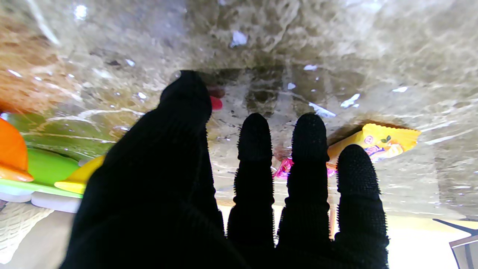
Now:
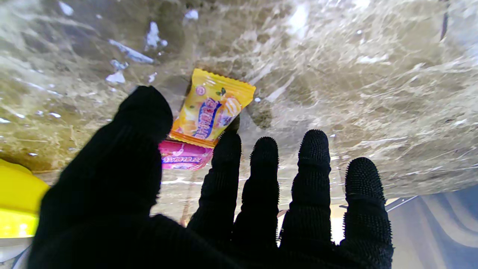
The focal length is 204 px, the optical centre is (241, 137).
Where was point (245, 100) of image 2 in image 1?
[408, 144]
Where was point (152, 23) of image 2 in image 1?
[354, 94]
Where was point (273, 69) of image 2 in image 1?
[452, 123]
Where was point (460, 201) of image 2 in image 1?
out of view
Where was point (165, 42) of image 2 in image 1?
[354, 105]
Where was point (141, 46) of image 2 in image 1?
[331, 108]
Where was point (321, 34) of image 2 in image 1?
out of view
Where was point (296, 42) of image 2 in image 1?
out of view
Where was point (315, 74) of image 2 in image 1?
out of view
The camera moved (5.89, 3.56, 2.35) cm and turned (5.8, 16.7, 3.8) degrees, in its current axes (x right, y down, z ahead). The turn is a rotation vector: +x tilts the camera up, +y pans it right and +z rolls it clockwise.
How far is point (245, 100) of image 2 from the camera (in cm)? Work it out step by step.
Match in image 1: (408, 144)
Lens distortion: small
Without the rotation = (408, 144) rotated by (-5.8, -16.7, -3.8) degrees = (327, 154)
Shift in x = 327 - 245 = 82 px
Pixels from centre = 327 - 241 = 86 px
Depth = (focal length × move right - pixels from centre × move ahead) / shift = (204 × 5.89 - 86 × 2.35) / 82 = (1201.56 - 202.1) / 82 = 999.46 / 82 = 12.2 cm
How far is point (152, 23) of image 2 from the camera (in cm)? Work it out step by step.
Match in image 1: (354, 94)
Lens distortion: small
Without the rotation = (354, 94) rotated by (-5.8, -16.7, -3.8) degrees = (282, 114)
Shift in x = 282 - 152 = 130 px
Pixels from centre = 282 - 241 = 41 px
Depth = (focal length × move right - pixels from centre × move ahead) / shift = (204 × 5.89 - 41 × 2.35) / 130 = (1201.56 - 96.35) / 130 = 1105.21 / 130 = 8.5 cm
